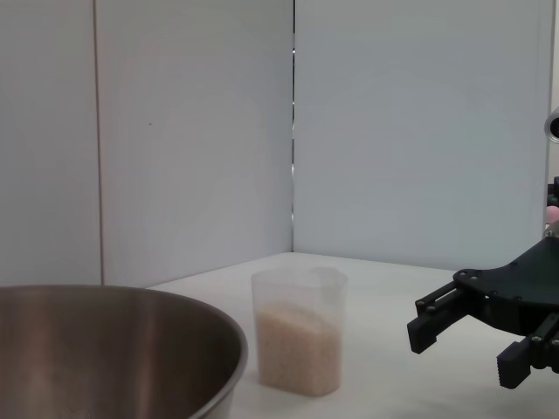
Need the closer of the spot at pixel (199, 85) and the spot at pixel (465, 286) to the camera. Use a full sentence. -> Between the spot at pixel (199, 85) and the spot at pixel (465, 286), the lens is nearest to the spot at pixel (465, 286).
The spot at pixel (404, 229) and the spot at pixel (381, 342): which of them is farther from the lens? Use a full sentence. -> In terms of distance to the camera, between the spot at pixel (404, 229) and the spot at pixel (381, 342) the larger belongs to the spot at pixel (404, 229).
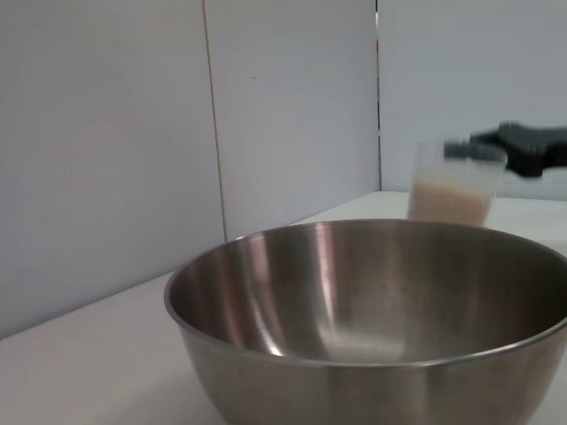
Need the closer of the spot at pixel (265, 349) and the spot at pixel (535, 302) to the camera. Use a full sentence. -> Between the spot at pixel (265, 349) and the spot at pixel (535, 302), the lens is nearest to the spot at pixel (535, 302).
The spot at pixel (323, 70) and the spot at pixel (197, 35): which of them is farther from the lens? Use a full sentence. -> In terms of distance to the camera, between the spot at pixel (323, 70) and the spot at pixel (197, 35) the larger belongs to the spot at pixel (323, 70).
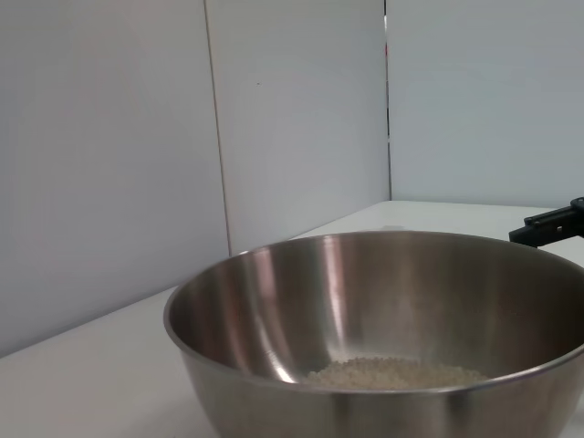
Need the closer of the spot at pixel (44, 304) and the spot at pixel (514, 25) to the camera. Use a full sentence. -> Between the spot at pixel (44, 304) and the spot at pixel (514, 25), the lens is nearest to the spot at pixel (44, 304).
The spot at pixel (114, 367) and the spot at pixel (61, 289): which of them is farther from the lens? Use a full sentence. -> In terms of distance to the camera, between the spot at pixel (114, 367) and the spot at pixel (61, 289) the larger belongs to the spot at pixel (61, 289).
